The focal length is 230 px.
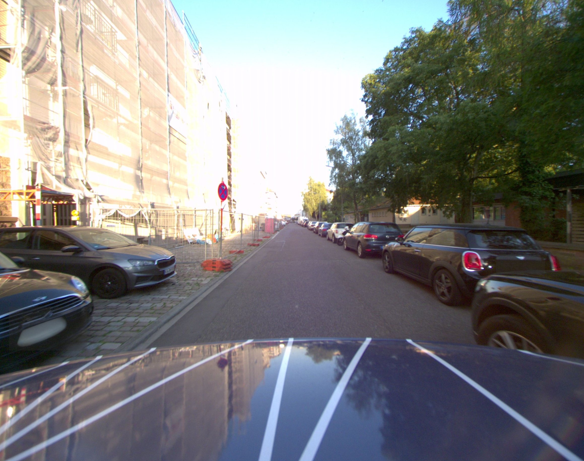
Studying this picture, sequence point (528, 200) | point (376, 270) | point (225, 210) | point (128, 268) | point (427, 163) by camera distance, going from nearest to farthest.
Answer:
point (128, 268), point (376, 270), point (528, 200), point (427, 163), point (225, 210)

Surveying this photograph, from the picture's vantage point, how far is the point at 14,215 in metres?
7.35

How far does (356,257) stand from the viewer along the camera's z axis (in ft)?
33.2

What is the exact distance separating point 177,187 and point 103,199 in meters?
9.14

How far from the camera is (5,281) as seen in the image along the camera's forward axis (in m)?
3.04

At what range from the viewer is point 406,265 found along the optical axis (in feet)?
17.5

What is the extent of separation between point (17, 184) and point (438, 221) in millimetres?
39630

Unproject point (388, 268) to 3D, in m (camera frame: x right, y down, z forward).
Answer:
(2.68, 1.07, 6.42)

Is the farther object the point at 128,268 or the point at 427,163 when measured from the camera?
the point at 427,163

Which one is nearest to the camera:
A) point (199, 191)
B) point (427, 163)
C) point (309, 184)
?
point (427, 163)

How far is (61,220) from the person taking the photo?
10.2 meters

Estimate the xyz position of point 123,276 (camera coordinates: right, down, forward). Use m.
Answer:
(-3.31, 0.90, 4.54)

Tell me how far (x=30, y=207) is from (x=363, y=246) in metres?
11.3

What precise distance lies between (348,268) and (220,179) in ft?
63.5

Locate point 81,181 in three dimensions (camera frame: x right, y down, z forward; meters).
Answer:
(-8.88, -2.06, 9.61)

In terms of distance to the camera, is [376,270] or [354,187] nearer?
[376,270]

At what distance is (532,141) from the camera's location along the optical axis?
595 cm

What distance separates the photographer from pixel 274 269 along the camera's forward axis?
802 cm

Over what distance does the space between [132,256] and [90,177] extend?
25.3ft

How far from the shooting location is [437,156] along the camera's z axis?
12.6 m

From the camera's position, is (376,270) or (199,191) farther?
(199,191)

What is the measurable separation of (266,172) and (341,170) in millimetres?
49493

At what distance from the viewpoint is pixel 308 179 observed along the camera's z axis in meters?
78.6
